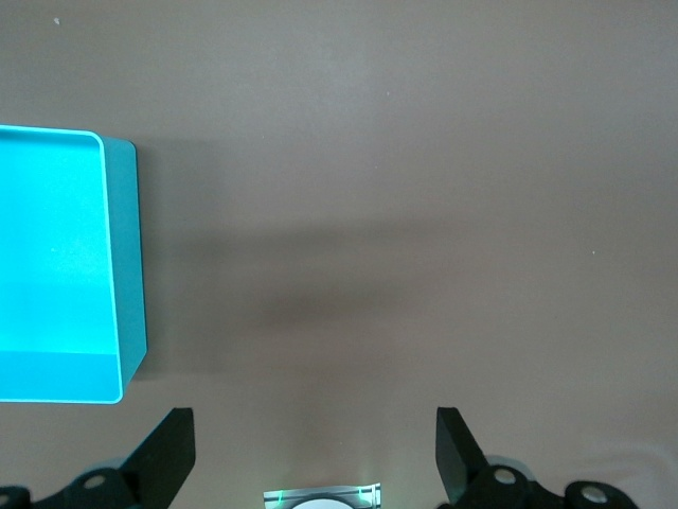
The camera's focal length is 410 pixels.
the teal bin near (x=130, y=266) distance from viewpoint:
50.4 cm.
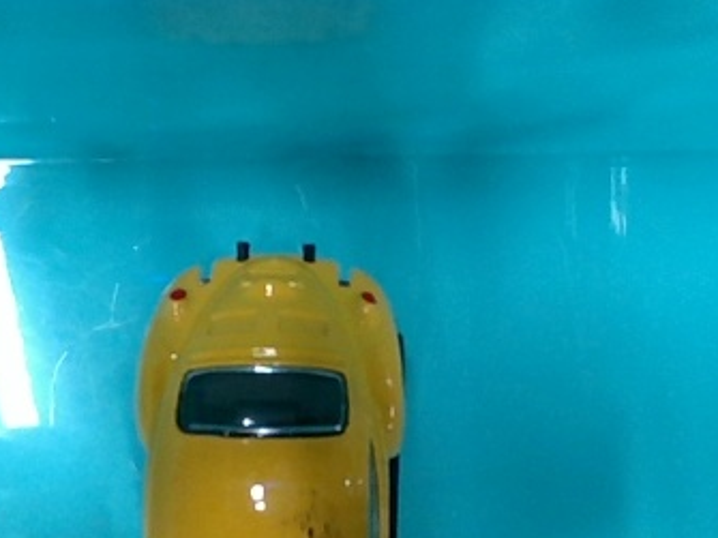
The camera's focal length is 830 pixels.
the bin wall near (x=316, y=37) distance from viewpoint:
9.6 cm.
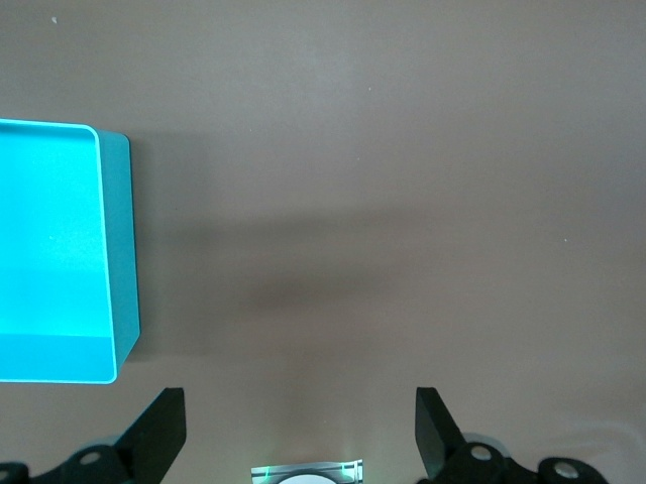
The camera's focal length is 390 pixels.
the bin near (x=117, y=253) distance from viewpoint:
48.0 cm.
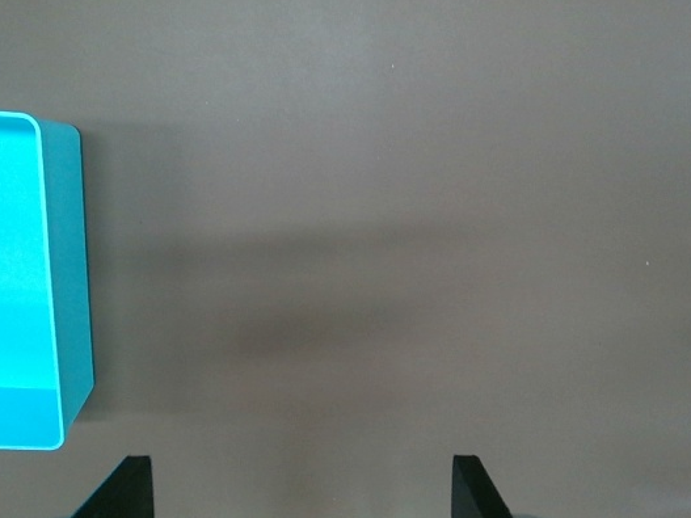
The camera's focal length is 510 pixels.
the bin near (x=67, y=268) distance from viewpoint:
47.7 cm.
